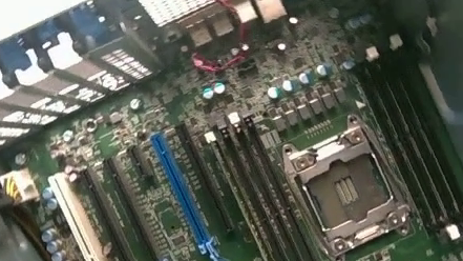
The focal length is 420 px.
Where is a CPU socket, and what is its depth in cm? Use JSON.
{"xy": [348, 183], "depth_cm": 32.5}
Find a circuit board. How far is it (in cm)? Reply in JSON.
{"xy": [196, 172], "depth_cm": 31.8}
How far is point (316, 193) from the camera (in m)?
0.325
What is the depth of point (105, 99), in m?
0.328
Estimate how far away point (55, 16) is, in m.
0.176
